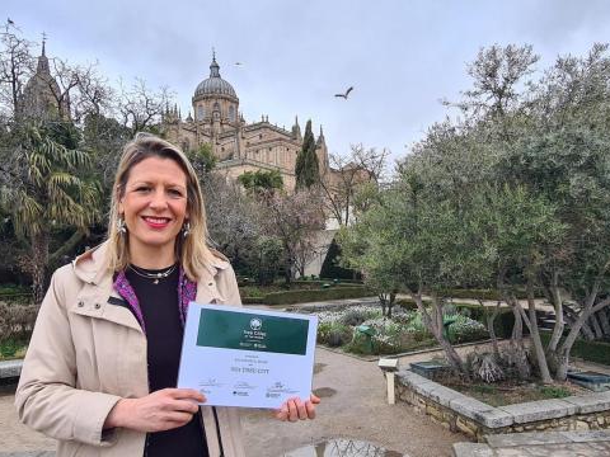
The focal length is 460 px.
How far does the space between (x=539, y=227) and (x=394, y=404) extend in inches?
139

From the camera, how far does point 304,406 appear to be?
160 centimetres

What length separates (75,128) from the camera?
13.3 metres

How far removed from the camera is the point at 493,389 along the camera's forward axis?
652 cm

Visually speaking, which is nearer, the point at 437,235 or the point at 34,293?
the point at 437,235

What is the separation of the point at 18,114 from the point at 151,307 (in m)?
14.5

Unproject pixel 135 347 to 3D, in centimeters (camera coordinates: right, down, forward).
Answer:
(-54, 38, 147)

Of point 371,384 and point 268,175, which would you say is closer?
point 371,384

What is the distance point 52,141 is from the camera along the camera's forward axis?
476 inches

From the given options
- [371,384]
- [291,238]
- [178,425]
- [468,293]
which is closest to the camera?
[178,425]

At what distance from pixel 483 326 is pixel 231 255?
1714 cm

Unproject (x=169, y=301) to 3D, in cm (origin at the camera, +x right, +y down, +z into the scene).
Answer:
(-49, 26, 164)

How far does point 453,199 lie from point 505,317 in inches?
302

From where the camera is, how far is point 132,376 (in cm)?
146

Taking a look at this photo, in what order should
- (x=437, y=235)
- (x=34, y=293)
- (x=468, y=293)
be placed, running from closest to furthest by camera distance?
(x=437, y=235)
(x=34, y=293)
(x=468, y=293)

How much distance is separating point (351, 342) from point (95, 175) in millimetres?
9328

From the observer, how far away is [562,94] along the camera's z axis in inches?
330

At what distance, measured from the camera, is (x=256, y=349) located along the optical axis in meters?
1.58

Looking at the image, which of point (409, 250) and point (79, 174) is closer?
point (409, 250)

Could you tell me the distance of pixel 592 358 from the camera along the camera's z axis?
9.74 meters

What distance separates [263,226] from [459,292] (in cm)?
1464

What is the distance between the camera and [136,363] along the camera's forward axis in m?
1.46

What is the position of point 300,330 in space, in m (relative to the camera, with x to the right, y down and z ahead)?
(-0.02, 0.37, 1.65)
